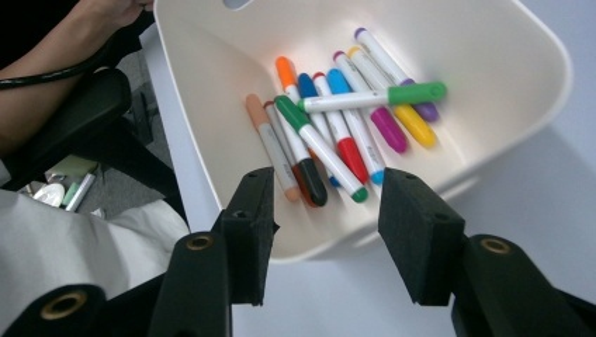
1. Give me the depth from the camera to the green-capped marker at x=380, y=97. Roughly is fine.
11 in.
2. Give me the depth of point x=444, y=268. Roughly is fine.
3 in.
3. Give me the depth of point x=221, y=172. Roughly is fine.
7 in.
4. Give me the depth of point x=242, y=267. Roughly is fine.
3 in.
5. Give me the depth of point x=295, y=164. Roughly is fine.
12 in.
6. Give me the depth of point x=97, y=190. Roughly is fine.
55 in.
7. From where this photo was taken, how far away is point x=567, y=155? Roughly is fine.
10 in.
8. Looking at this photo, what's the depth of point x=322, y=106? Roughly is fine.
12 in.
